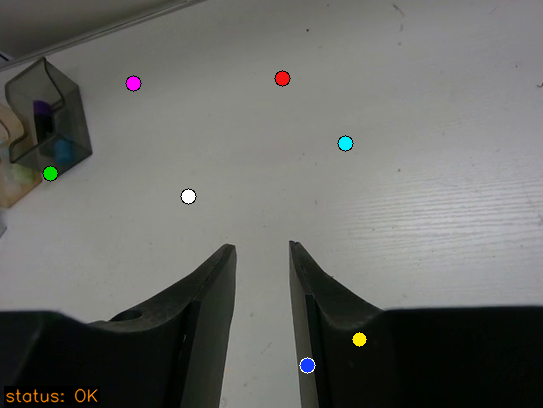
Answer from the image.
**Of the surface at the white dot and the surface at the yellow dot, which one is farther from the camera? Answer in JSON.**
{"answer": "surface at the white dot"}

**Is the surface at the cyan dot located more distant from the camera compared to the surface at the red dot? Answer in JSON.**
{"answer": false}

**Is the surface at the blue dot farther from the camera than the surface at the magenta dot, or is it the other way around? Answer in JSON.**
{"answer": "surface at the magenta dot"}

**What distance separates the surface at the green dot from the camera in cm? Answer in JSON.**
{"answer_cm": 48.5}

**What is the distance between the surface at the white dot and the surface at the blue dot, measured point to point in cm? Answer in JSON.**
{"answer_cm": 34.9}

